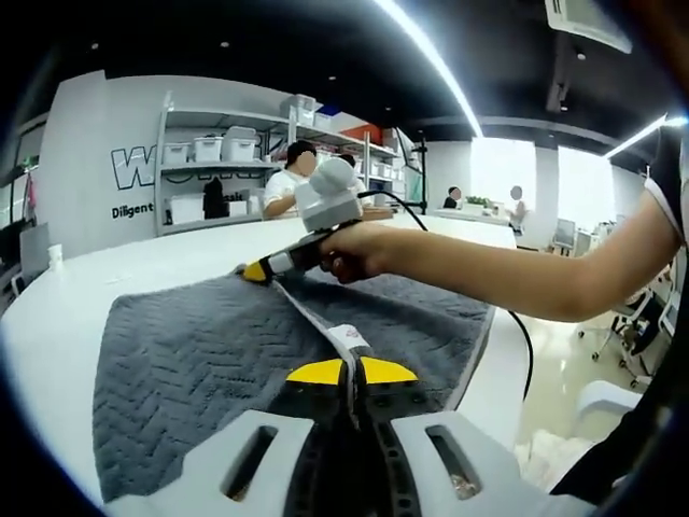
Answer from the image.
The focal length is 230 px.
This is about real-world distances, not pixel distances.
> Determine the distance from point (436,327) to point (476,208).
340.4 centimeters.
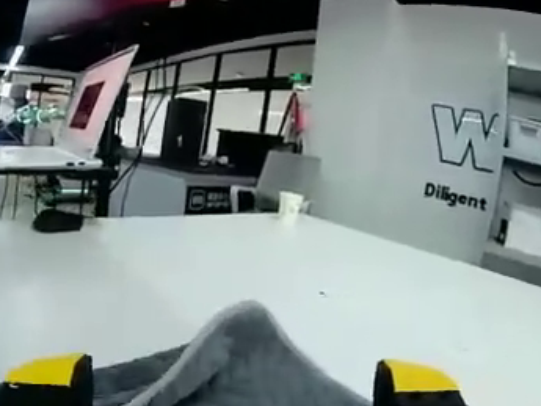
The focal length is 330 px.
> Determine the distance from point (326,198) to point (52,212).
277.7 centimeters.
